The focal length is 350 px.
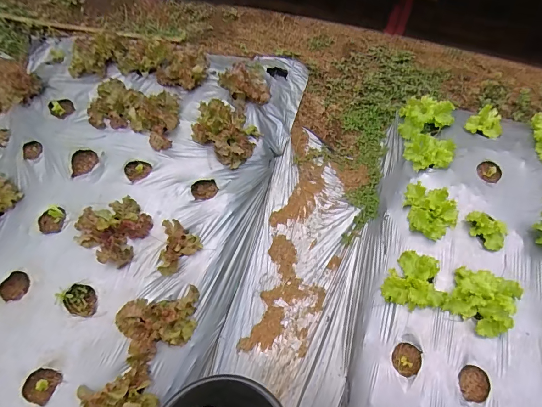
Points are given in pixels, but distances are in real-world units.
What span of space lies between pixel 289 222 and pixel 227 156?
293 millimetres

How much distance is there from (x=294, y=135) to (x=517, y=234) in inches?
30.00

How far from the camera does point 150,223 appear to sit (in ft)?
3.242

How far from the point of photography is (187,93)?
117.4 centimetres

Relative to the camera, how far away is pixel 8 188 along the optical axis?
1.053 metres

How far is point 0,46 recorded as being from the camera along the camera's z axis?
1534mm

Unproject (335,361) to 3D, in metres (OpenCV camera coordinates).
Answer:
(0.182, 0.442, 0.967)

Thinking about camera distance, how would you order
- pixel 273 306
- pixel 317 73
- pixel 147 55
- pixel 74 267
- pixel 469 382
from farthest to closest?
1. pixel 317 73
2. pixel 147 55
3. pixel 273 306
4. pixel 74 267
5. pixel 469 382

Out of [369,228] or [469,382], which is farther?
[369,228]

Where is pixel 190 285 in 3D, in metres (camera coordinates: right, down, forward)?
(-0.218, 0.222, 0.957)

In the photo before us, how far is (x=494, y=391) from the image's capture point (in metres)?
0.800

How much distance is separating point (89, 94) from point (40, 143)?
8.68 inches

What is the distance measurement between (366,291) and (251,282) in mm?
347

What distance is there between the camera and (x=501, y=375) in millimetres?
809

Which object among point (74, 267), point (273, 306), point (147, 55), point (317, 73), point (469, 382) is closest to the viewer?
point (469, 382)

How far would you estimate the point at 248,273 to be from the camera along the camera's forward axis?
3.562 ft

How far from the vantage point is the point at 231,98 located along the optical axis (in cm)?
119.4

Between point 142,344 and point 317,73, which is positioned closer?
point 142,344

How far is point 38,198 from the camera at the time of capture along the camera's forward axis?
105.5 centimetres

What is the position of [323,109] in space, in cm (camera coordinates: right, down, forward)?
(20.3, -35.9, 132.3)

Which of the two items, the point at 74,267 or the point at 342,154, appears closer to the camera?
the point at 74,267

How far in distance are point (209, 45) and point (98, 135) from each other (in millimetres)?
589

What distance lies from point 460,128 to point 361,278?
613mm
